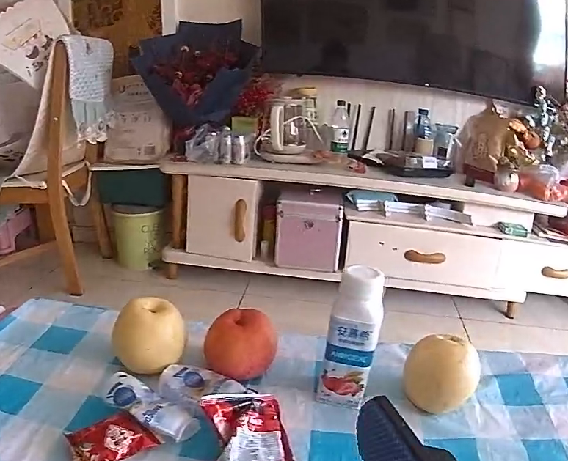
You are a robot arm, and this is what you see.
Question: Locate a long red packet and estimate the distance from the camera (centimetres).
Answer: (252,452), 33.6cm

Question: Any checked tablecloth in view?
Answer: Yes.

Question: ok so pixel (418,261) and pixel (74,393), which one is further away from the camera in this shot
Answer: pixel (418,261)

Question: Could you check which is nearer to the camera, pixel (13,135) or the apple located at (240,344)?
Answer: apple located at (240,344)

Question: Where in the image can you see a small red packet?
Answer: (108,441)

